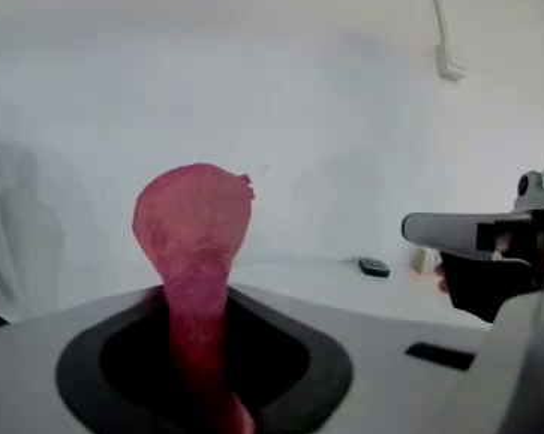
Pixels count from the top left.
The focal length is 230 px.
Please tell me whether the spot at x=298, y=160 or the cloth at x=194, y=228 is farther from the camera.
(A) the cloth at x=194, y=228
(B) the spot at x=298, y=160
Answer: B
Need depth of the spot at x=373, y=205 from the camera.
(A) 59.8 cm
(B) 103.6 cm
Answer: A
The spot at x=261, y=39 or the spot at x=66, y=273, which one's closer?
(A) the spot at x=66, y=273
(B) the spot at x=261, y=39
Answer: B
